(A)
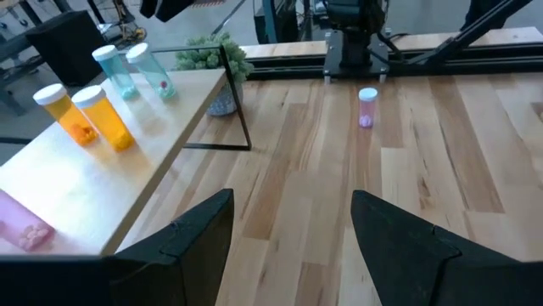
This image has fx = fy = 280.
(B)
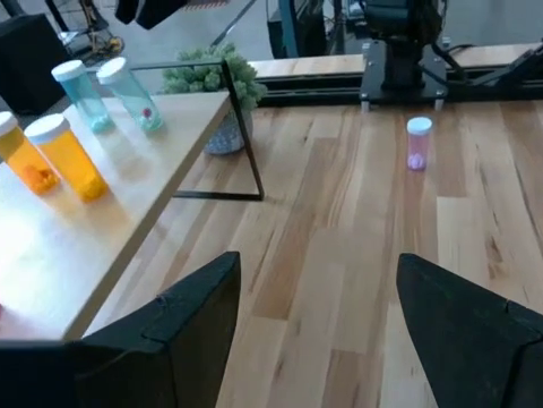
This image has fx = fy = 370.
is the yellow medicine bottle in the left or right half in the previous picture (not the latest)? Left
